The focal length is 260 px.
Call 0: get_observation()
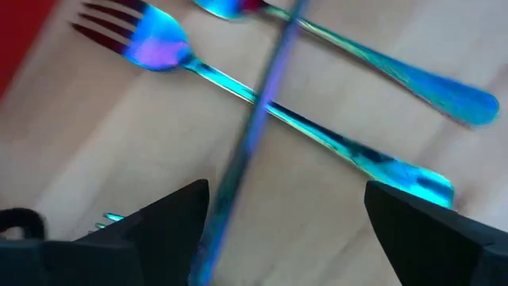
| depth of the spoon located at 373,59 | 123 mm. |
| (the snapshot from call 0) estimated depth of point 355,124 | 125 mm. |
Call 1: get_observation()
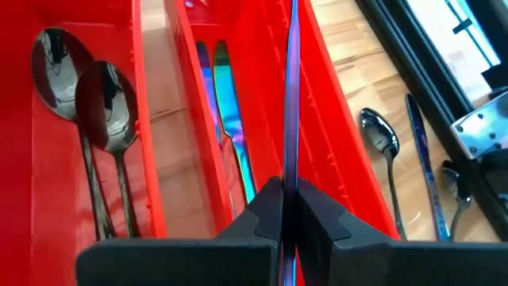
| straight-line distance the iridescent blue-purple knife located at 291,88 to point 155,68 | 191 mm. |
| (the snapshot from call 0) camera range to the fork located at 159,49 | 118 mm. |
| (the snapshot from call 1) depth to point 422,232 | 291 mm. |
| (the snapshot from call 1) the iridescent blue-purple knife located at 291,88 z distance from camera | 94 mm. |
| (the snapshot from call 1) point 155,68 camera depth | 242 mm. |
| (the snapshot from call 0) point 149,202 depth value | 126 mm. |
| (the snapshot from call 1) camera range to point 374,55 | 355 mm. |
